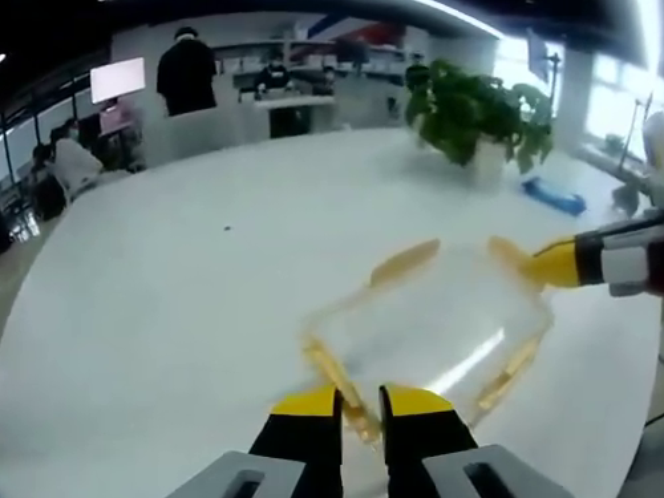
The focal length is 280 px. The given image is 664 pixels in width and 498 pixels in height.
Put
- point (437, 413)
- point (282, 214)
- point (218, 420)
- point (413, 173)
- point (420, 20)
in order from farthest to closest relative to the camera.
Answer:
point (420, 20)
point (413, 173)
point (282, 214)
point (218, 420)
point (437, 413)

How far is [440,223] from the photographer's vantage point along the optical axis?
1.429 ft

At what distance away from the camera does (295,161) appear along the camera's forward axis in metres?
0.733

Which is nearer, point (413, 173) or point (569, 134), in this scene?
point (413, 173)

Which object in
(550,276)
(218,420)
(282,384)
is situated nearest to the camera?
(550,276)

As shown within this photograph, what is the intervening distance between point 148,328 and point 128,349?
3.6 centimetres

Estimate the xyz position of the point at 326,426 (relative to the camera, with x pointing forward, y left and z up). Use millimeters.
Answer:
(74, 3, -54)

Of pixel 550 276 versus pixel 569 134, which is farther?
pixel 569 134

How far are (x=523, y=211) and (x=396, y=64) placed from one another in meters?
4.987

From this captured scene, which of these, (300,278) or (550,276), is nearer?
(550,276)

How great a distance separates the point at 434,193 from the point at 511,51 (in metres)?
5.188

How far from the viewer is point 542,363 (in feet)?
0.670

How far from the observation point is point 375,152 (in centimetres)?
80.9

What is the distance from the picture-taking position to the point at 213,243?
0.397 m

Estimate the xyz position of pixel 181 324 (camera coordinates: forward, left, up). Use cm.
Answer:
(26.6, 16.4, -8.0)

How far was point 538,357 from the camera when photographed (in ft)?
0.690

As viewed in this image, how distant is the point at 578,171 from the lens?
86.9 cm

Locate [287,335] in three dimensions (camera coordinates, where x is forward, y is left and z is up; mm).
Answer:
(258, 43, -82)

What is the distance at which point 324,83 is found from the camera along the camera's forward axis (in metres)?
3.857

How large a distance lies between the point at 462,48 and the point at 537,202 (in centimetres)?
542.0

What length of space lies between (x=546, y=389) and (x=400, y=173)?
1.833 feet

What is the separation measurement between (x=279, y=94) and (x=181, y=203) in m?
3.094

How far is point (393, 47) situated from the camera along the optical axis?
4.060m
